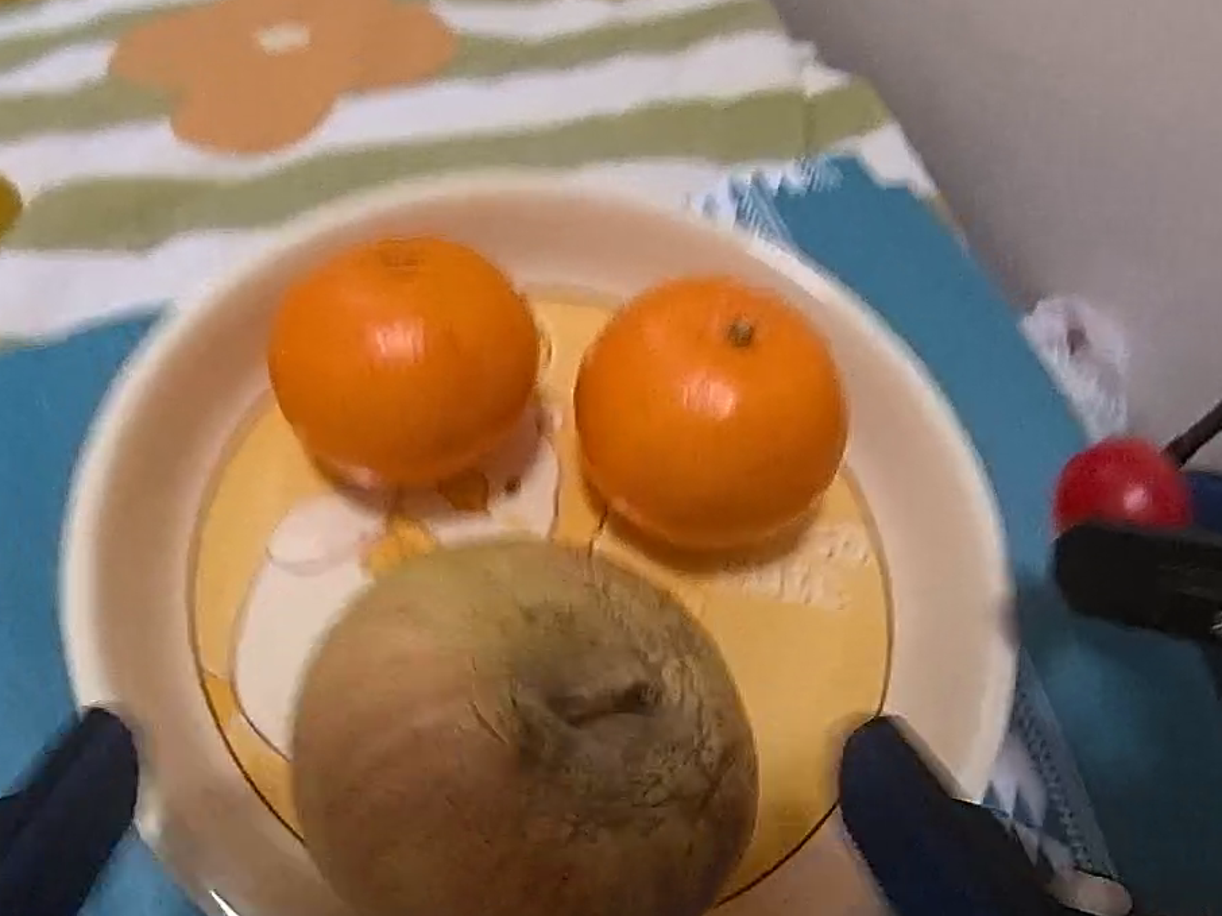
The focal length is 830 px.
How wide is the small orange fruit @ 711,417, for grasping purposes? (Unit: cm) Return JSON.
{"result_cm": 5.7}
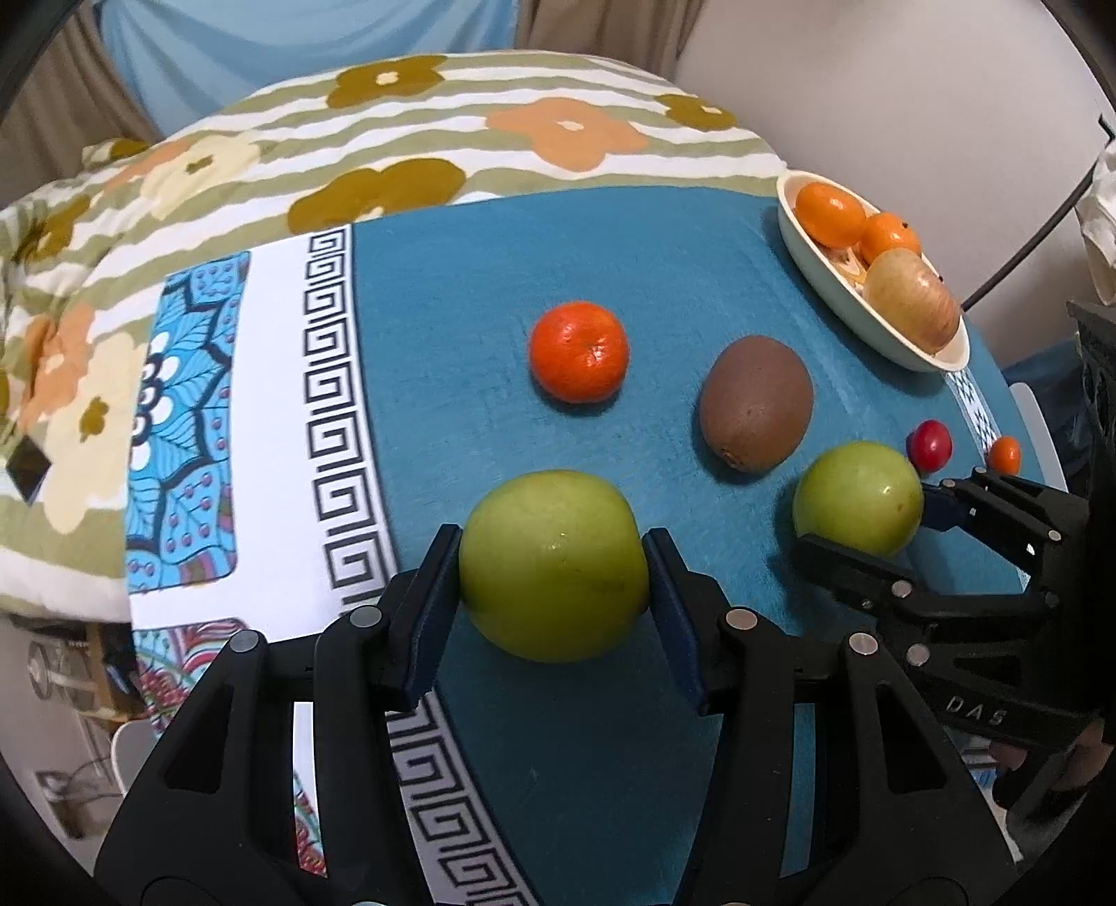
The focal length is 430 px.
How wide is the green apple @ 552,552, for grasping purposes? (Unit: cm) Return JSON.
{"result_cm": 4.4}
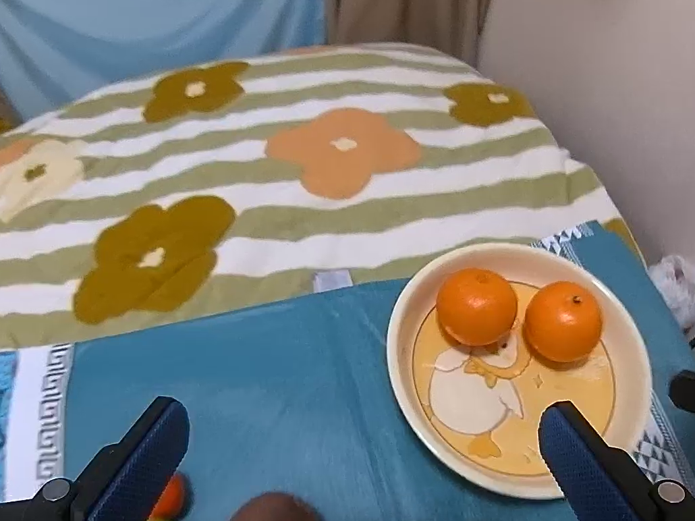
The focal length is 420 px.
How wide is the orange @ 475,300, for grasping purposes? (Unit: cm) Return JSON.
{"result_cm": 5.6}
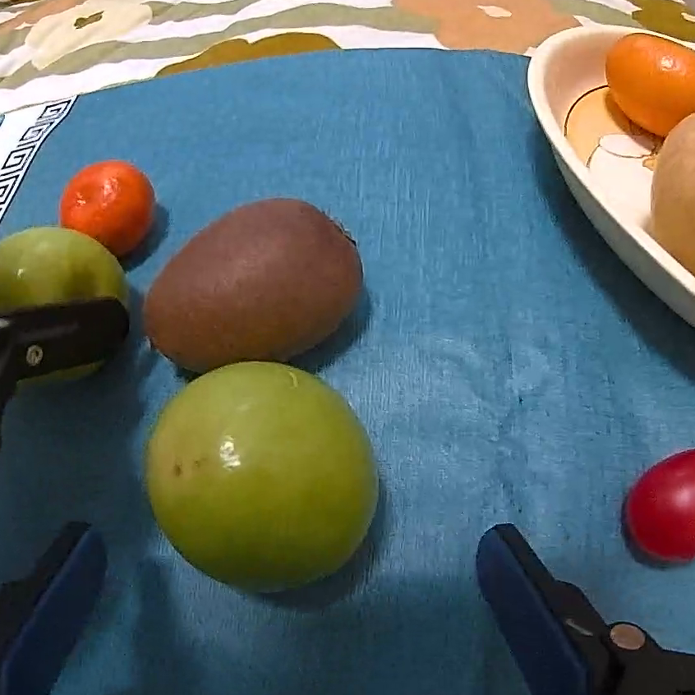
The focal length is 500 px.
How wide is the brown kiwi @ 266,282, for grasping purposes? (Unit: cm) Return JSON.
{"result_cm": 6.1}
